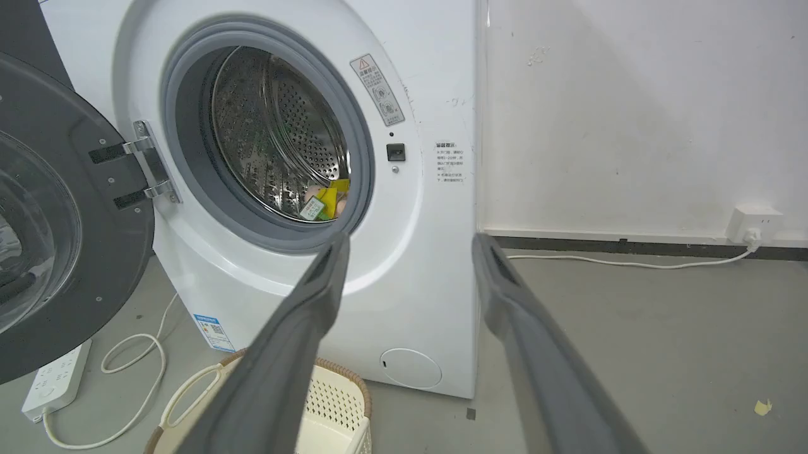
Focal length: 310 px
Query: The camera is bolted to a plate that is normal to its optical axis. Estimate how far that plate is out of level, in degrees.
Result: 60
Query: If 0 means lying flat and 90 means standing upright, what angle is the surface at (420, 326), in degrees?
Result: 89
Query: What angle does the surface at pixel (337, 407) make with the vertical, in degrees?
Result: 10
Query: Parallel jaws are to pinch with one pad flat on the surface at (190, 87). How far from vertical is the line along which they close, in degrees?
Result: 42
